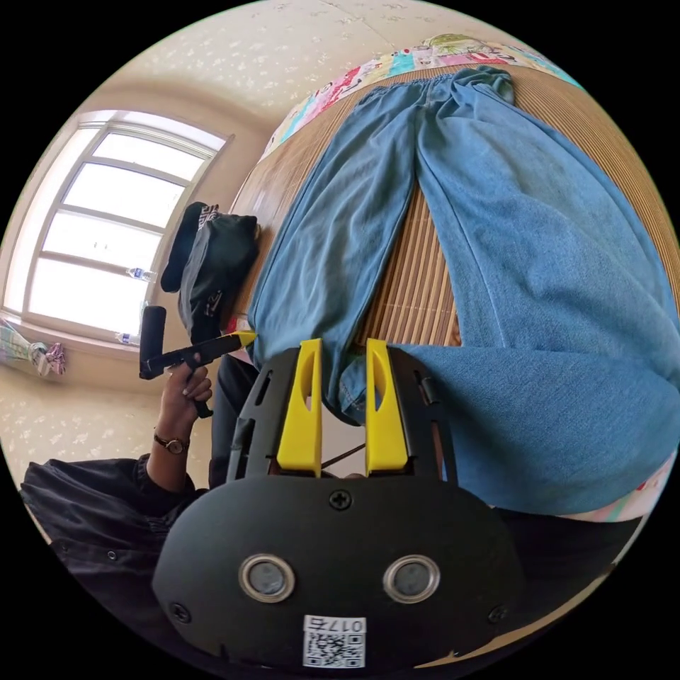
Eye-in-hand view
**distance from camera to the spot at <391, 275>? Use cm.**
21.2cm

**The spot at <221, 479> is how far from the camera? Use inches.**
14.4in

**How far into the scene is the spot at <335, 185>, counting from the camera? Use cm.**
27.7cm

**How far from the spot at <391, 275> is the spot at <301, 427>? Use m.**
0.194m

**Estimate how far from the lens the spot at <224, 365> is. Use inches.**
20.5in

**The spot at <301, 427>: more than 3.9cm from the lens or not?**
yes

